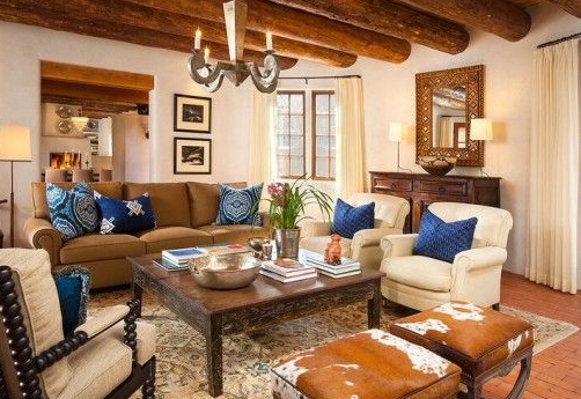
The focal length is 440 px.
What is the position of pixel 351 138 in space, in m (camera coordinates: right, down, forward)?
(0.85, -0.86, 6.14)

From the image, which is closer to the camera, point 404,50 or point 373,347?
point 373,347

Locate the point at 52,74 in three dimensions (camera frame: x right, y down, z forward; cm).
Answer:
(-308, -162, 563)

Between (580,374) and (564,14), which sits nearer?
(580,374)

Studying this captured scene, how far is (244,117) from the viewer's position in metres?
6.66

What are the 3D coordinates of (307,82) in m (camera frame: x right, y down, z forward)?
(0.25, -1.74, 6.53)

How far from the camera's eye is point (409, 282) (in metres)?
3.07

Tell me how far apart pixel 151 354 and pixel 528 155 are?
4190 mm

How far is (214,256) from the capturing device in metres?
2.67

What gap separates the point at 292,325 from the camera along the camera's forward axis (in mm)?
3071

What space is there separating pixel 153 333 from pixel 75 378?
1.42 ft

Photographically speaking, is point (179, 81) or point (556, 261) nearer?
point (556, 261)

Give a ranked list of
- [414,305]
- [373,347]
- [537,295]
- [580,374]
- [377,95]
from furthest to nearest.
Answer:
[377,95]
[537,295]
[414,305]
[580,374]
[373,347]

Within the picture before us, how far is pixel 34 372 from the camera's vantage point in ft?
4.12

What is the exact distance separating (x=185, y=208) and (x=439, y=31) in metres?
3.29

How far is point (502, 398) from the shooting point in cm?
217

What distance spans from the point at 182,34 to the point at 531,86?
3.67m

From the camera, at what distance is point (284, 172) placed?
22.5 ft

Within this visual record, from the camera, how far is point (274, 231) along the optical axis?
116 inches

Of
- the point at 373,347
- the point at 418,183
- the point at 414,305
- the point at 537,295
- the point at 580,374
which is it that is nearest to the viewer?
the point at 373,347

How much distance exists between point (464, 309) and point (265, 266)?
3.80ft

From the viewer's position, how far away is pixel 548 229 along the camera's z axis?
4230mm

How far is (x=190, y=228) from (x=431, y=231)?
2454 millimetres
